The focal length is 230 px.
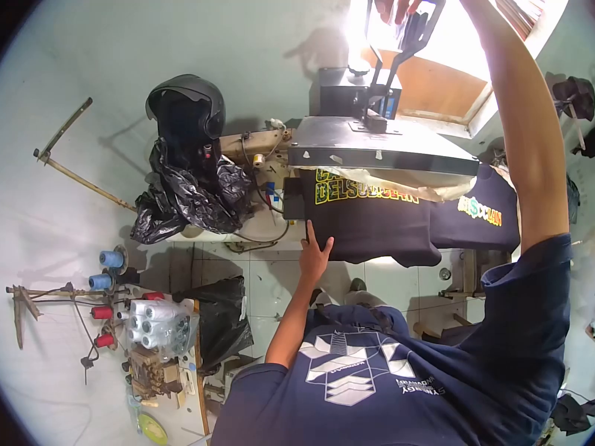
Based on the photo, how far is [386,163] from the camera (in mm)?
365

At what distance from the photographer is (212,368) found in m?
0.845

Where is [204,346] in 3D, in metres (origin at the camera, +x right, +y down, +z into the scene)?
(-0.444, 0.577, 0.895)

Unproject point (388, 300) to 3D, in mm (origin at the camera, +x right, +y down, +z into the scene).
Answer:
(649, 556, 1475)

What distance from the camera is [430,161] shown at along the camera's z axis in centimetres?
34.9

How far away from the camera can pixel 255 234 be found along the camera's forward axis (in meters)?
0.859

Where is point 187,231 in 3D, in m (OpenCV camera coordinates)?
(-0.370, 0.029, 0.704)

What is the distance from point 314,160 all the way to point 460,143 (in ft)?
3.304

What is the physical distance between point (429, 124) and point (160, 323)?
4.743 feet

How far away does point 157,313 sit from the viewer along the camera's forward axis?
636 mm

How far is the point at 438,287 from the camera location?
143.7 centimetres

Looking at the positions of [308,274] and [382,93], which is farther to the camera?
[308,274]

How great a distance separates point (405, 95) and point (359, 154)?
0.929 meters

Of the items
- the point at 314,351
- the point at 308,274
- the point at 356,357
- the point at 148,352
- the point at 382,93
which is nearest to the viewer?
the point at 356,357

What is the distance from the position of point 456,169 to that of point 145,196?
33.92 inches

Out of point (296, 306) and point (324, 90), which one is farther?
point (324, 90)

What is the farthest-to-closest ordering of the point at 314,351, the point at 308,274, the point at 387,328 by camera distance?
the point at 308,274 → the point at 387,328 → the point at 314,351

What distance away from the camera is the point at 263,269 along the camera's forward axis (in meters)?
1.579

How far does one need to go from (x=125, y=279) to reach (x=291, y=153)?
2.868 ft

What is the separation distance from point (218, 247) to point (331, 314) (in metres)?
1.336

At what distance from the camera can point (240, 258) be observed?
1638 millimetres

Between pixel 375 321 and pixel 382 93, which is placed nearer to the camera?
pixel 382 93

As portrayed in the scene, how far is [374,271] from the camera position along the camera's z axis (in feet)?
5.014
